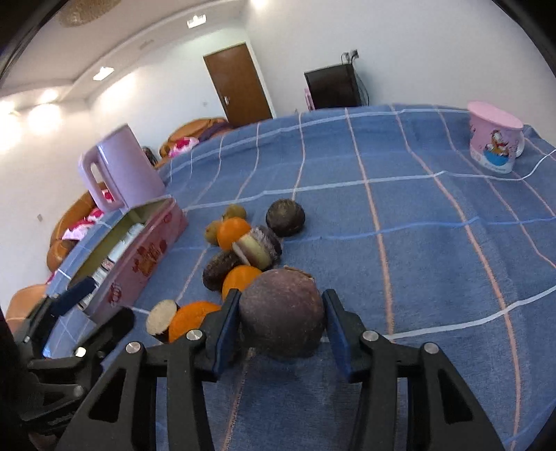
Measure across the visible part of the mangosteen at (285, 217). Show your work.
True size ≈ 3.9 cm
Edges: (272, 203), (299, 231)
Size in the image = sqrt((299 - 272)^2 + (231 - 203)^2) = 39 px
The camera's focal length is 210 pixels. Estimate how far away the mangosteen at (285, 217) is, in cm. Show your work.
Distance = focal length * true size / size in the image = 210 * 3.9 / 39 = 21.0 cm
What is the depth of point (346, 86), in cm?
122.2
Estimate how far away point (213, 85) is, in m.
3.186
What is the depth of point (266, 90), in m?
3.551
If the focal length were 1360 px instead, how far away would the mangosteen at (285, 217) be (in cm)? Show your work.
Distance = focal length * true size / size in the image = 1360 * 3.9 / 39 = 136.0 cm
